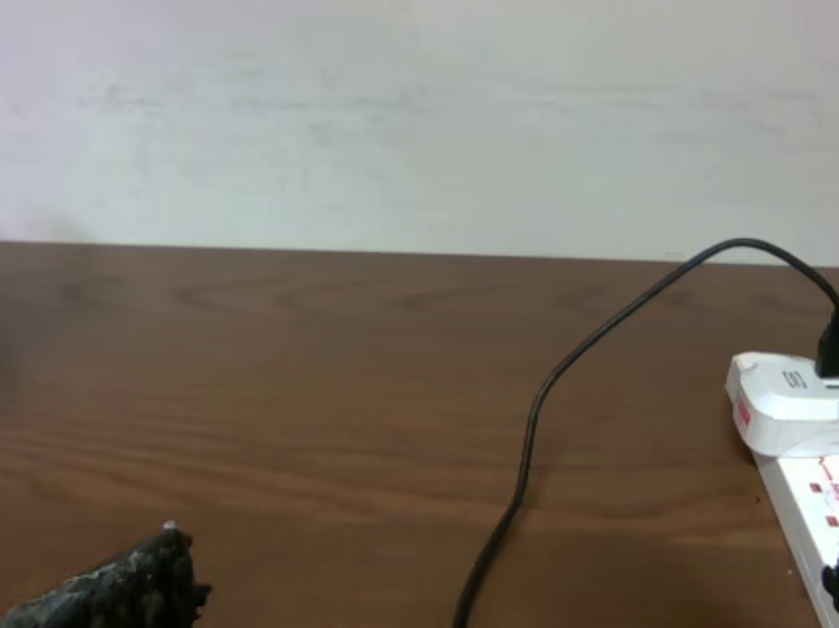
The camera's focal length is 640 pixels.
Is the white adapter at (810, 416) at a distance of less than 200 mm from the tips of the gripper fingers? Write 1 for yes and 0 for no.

0

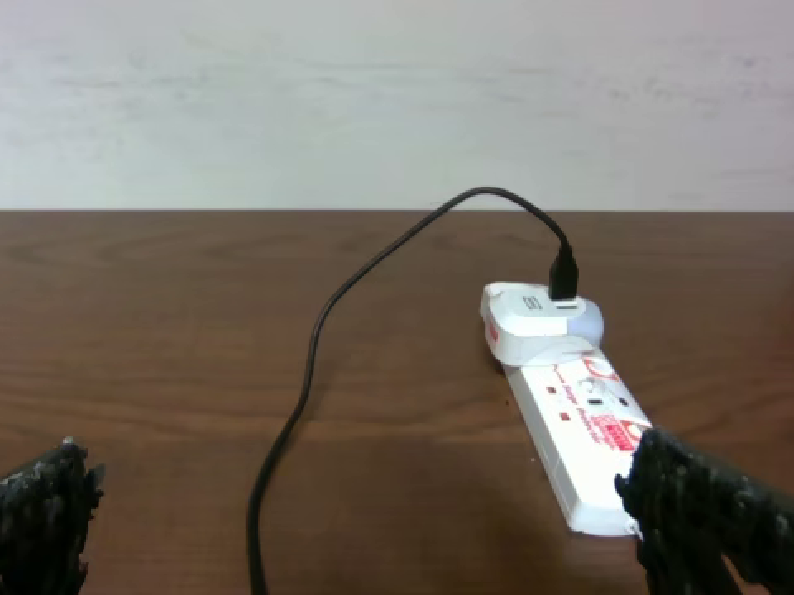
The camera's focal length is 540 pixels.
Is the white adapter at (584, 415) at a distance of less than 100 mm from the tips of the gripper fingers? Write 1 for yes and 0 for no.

0

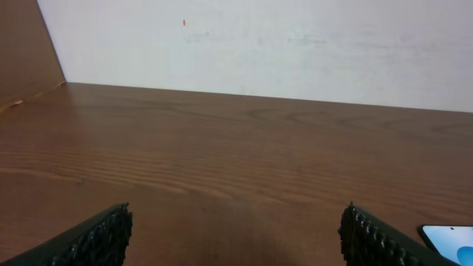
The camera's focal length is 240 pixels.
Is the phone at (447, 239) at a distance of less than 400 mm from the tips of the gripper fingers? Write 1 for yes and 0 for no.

1

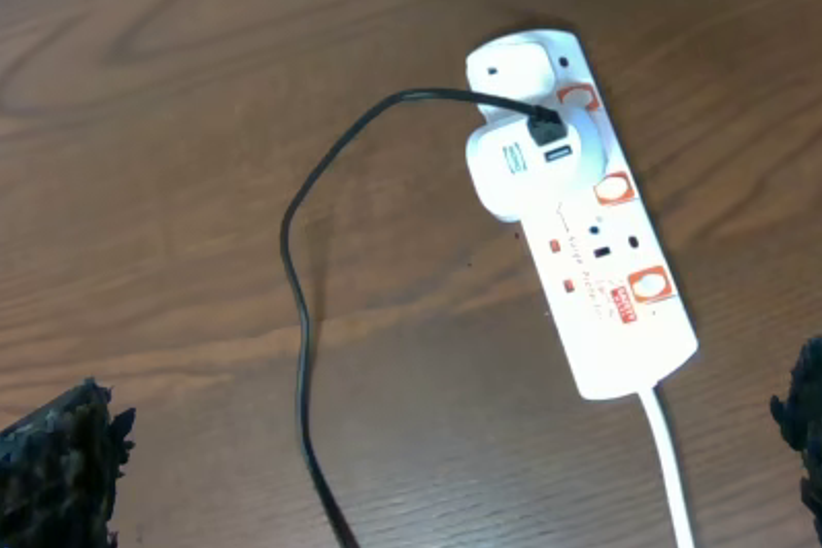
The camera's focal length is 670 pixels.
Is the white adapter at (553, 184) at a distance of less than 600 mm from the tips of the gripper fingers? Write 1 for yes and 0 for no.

1

